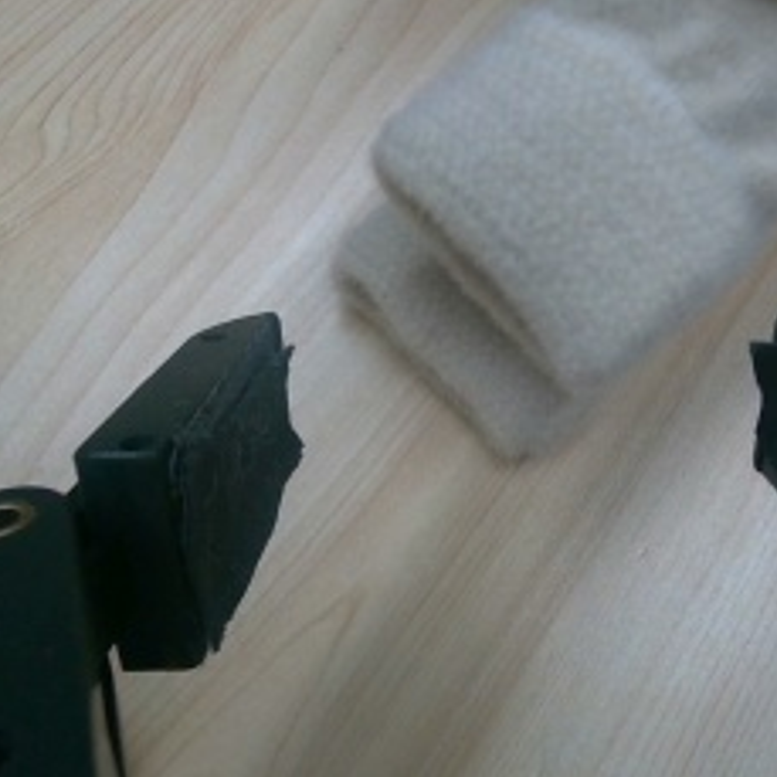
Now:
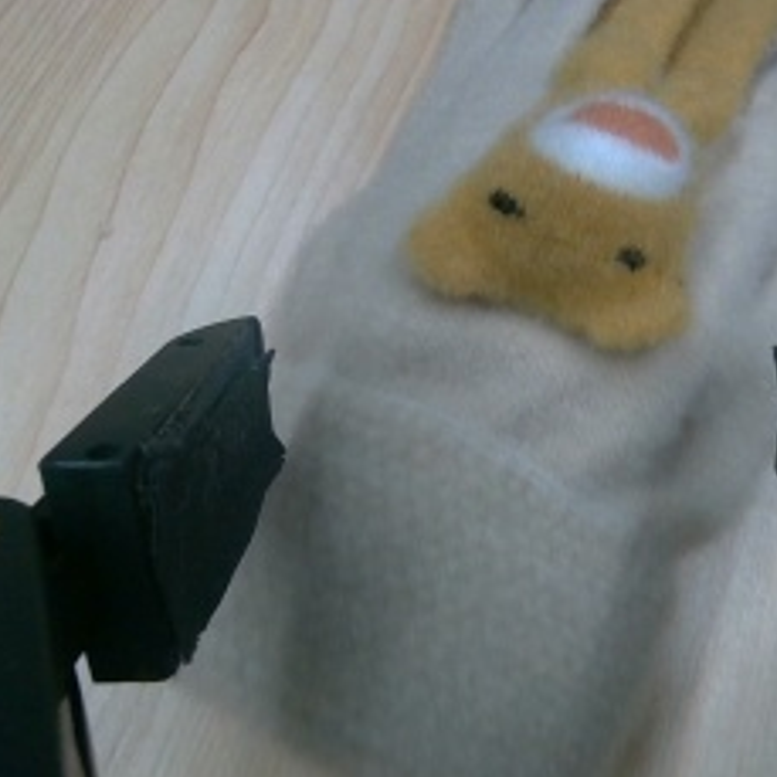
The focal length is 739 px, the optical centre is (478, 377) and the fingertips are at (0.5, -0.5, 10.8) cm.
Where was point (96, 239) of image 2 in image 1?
[334, 52]
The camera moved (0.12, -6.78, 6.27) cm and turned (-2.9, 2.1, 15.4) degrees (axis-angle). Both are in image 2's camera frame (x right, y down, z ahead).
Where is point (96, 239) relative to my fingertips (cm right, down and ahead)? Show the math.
In image 1: (334, 52)
Lens distortion: small
Corrected for the turn = (334, 52) rotated by (2.9, -2.1, -15.4) degrees = (213, 59)
Parallax in y = 59 − 239 = -180 px
Pixels from centre = 59 − 377 = -318 px
Depth = (focal length × move down − pixels from centre × move ahead) / parallax = (739 × (-6.78) − (-318) × 6.27) / (-180) = (-5010.42 − (-1993.86)) / (-180) = -3016.56 / (-180) = 16.8 cm
Right of the camera = (x − centre x) × depth / focal length = (96 − 478) × 16.8 / 739 = -8.7 cm
Down from the camera = (y − centre y) × depth / focal length = (239 − 377) × 16.8 / 739 = -3.1 cm
From the fingertips = (right, down, depth) − fingertips = (-8.7, -3.1, 16.8) − (0.5, -0.5, 10.8) = (-9.2, -2.6, 6.0) cm
Between the fingers? no
